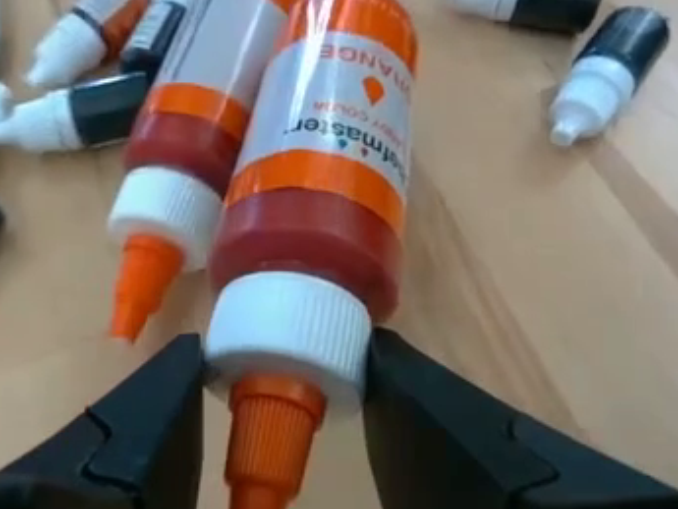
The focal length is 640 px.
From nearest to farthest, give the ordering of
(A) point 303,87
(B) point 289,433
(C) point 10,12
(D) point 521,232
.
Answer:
(B) point 289,433 < (A) point 303,87 < (D) point 521,232 < (C) point 10,12

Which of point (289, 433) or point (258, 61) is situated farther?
point (258, 61)

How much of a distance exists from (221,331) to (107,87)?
110 millimetres

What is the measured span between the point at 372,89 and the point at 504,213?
0.073 metres

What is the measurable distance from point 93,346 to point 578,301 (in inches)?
4.90

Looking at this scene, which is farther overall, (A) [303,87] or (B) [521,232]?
(B) [521,232]

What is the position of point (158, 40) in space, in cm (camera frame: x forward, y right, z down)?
(18.4, -5.4, -6.4)

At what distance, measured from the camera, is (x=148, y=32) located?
18.5cm

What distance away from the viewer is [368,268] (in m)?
0.105

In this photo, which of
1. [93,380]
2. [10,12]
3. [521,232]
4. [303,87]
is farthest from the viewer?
[10,12]

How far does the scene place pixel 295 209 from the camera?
104 millimetres

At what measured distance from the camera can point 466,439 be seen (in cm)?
7.2

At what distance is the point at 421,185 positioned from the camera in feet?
0.615

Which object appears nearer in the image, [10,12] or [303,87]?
[303,87]

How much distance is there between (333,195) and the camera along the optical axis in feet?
0.349

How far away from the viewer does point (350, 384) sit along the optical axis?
0.315 feet

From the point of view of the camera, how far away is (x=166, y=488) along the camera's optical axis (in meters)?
0.069

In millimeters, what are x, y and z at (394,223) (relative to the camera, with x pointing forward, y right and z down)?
(114, 9, -5)

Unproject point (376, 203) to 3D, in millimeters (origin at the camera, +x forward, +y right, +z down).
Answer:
(111, 6, -9)

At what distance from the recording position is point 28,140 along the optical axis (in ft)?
0.566

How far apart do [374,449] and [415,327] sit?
69 mm

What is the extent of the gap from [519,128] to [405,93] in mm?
74

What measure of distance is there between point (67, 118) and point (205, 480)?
0.106m
